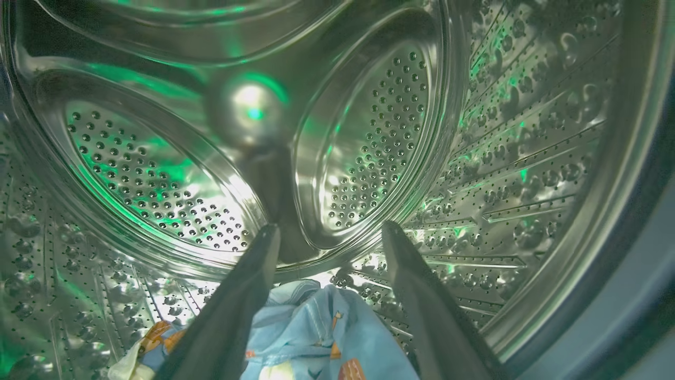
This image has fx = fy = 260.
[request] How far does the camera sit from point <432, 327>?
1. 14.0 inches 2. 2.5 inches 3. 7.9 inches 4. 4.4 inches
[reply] 2
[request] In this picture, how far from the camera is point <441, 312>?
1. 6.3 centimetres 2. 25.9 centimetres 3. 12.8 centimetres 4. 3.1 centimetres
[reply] 1
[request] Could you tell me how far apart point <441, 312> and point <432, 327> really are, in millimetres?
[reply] 4 millimetres
